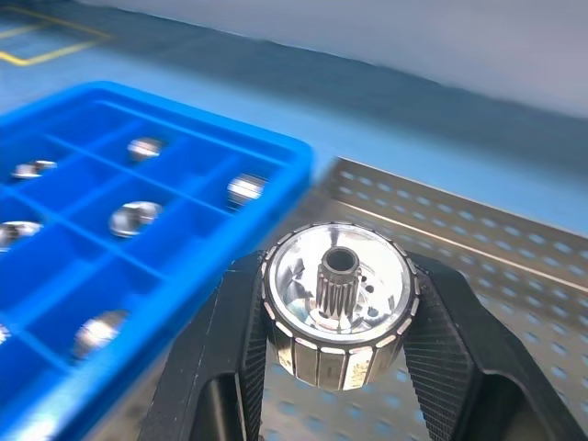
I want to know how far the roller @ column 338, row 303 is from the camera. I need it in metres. 0.077 m
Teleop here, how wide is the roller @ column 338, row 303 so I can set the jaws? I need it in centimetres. 3.3 cm
